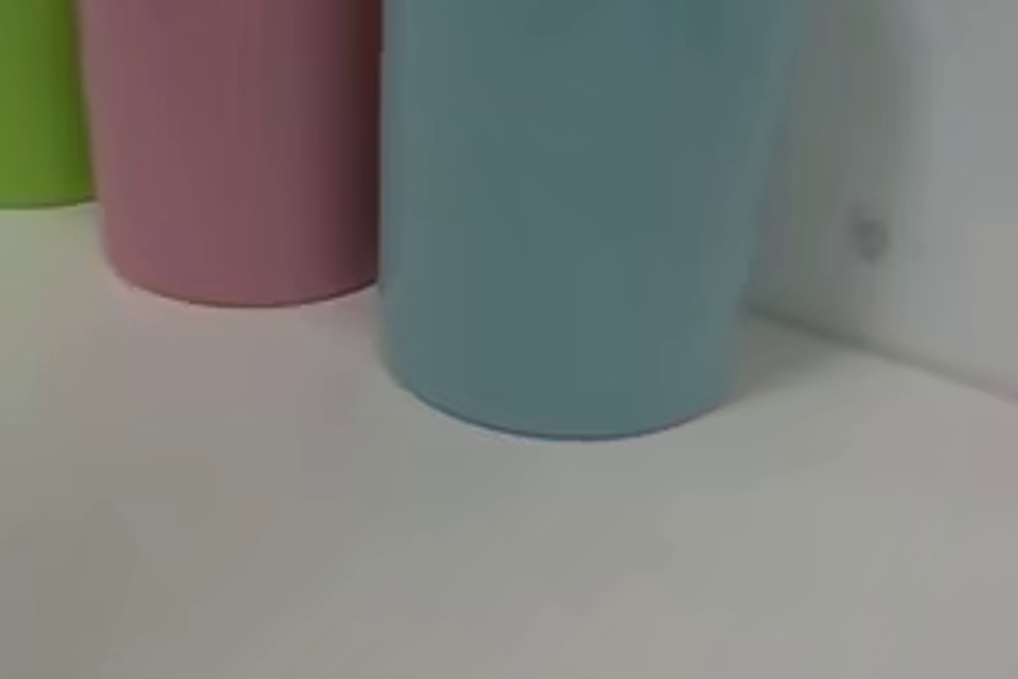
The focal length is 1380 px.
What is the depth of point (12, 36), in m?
0.66
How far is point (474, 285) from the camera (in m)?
0.51
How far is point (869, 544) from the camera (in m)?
0.48
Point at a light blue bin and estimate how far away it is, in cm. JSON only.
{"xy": [592, 29], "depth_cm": 44.2}
